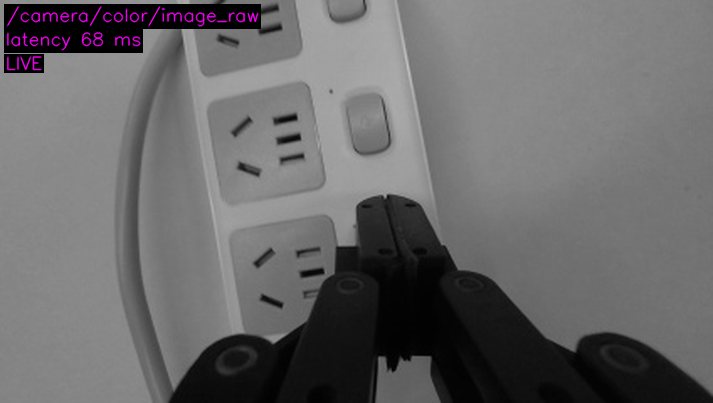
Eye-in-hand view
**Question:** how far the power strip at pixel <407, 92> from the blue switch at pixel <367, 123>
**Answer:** Roughly 1.5 centimetres

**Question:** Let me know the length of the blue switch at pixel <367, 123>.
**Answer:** Roughly 1.8 centimetres

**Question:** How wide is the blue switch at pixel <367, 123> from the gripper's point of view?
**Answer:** Roughly 1.2 centimetres

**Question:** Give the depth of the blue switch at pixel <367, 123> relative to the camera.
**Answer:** Roughly 11.0 centimetres

